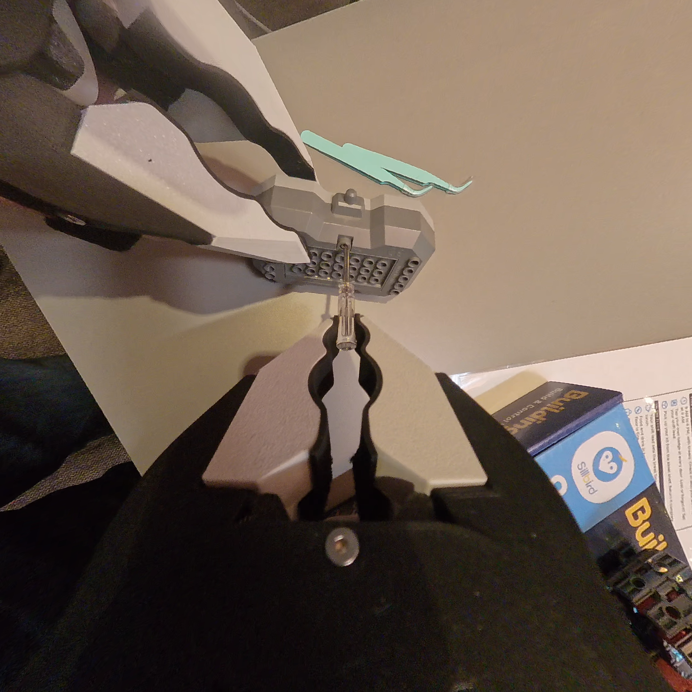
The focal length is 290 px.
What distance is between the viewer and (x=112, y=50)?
94 mm

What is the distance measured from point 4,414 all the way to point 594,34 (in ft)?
2.036

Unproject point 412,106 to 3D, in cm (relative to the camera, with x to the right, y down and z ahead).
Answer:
(4.9, -17.7, 21.5)

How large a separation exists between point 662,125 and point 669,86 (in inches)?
1.32

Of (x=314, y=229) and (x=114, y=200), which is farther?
(x=314, y=229)

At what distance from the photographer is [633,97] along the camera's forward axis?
0.241 metres

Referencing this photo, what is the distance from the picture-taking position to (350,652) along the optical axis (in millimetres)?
39

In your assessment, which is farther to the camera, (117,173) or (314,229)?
(314,229)

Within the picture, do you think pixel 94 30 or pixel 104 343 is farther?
pixel 104 343

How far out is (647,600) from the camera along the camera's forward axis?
15.4cm

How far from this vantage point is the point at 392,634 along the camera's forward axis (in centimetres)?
4.0

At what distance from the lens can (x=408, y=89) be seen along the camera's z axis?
0.214m

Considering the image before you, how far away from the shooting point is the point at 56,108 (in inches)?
2.69

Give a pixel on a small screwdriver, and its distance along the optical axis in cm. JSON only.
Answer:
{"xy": [345, 318], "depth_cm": 13.1}

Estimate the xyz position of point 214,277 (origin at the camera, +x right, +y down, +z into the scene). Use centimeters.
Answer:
(-9.0, -4.7, 19.9)

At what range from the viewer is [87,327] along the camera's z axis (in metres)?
0.188

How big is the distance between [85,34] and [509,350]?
275 mm

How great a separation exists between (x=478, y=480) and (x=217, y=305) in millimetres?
189
